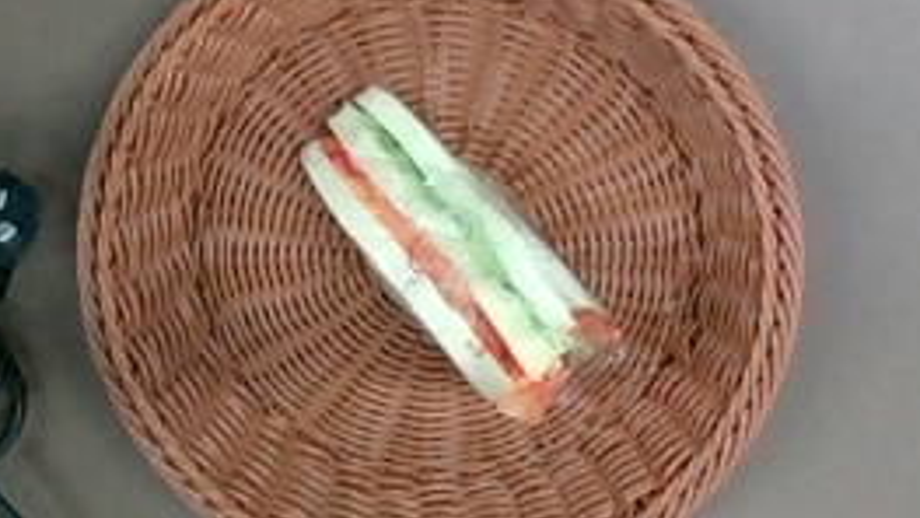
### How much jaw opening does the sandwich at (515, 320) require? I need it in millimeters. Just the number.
54

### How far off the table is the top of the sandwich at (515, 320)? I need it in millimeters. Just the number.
131

